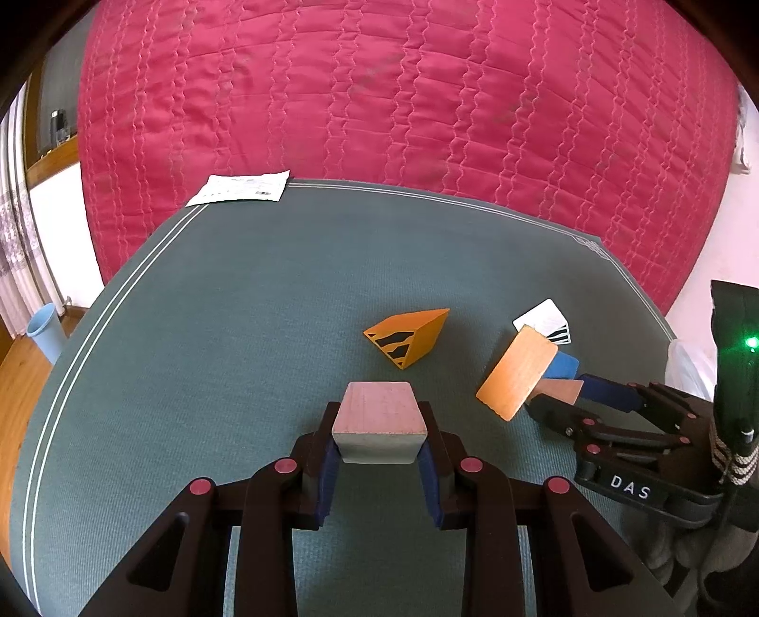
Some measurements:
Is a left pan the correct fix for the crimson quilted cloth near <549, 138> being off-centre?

No.

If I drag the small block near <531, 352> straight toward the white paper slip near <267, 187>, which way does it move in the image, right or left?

Left.

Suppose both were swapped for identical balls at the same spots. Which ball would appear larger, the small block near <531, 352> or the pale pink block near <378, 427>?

The pale pink block.

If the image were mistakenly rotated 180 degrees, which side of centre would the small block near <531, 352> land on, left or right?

Left.

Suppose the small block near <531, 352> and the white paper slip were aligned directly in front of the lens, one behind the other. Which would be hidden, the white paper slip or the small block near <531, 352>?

The white paper slip.

